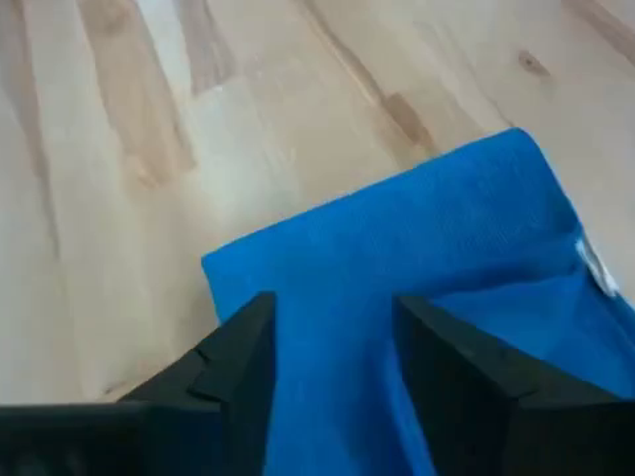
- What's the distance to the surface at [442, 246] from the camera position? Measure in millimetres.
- Approximately 174 mm.
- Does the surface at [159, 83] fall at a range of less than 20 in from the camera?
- Yes.
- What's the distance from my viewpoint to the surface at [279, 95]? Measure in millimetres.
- Approximately 238 mm.
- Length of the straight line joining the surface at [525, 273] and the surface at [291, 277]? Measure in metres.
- Approximately 0.092 m.
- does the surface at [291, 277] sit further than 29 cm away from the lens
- No.
